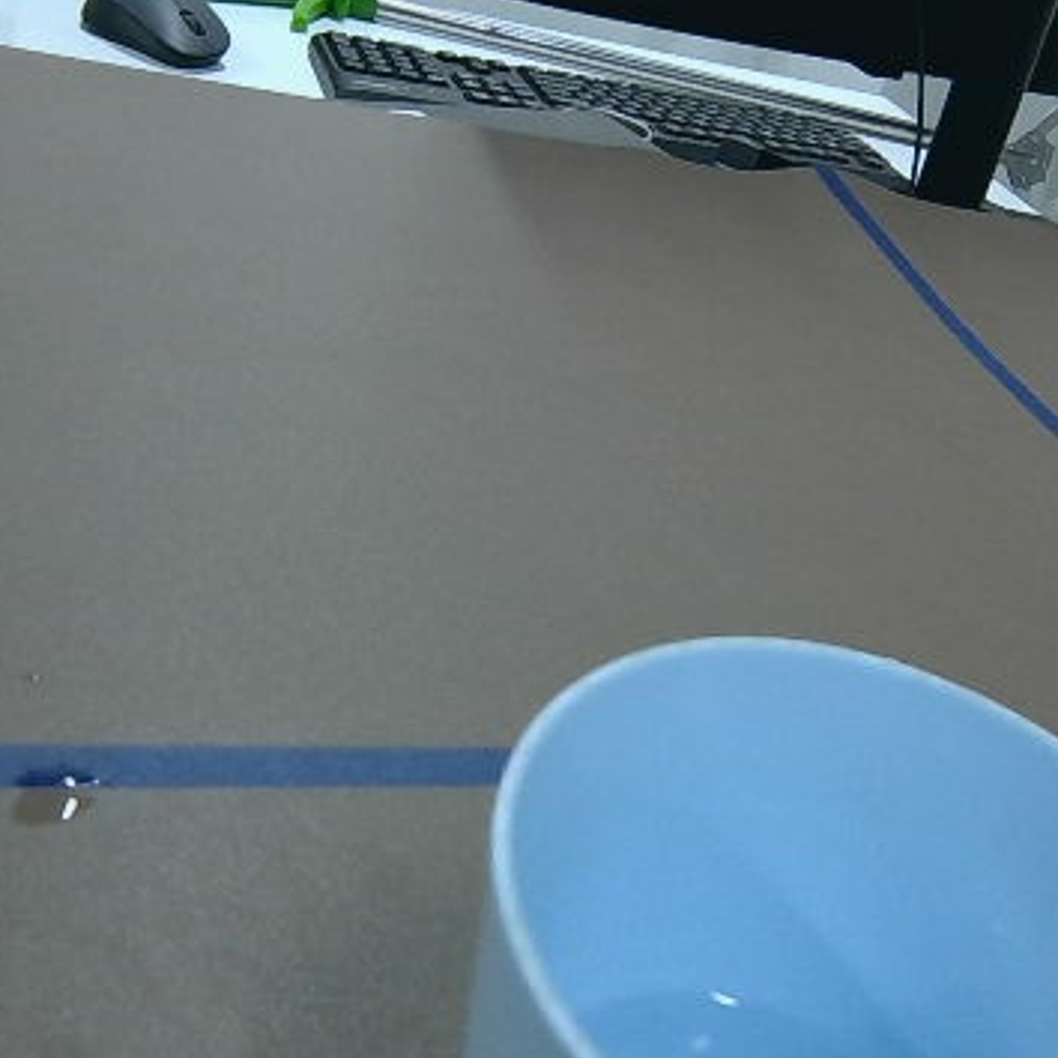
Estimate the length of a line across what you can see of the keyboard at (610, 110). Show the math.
Physical size ≈ 43.0 cm
Edge pixels: (312, 58), (883, 159)
Apparent size = √((883 - 312)² + (159 - 58)²) = 580 px
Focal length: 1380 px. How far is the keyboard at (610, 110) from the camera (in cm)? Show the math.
Distance = focal length · physical size / apparent size = 1380 · 43.0 / 580 = 102.3 cm
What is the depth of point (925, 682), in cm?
15.7
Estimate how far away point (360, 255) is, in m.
0.444
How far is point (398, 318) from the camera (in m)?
0.410
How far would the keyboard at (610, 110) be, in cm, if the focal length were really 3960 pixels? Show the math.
Distance = focal length · physical size / apparent size = 3960 · 43.0 / 580 = 293.6 cm
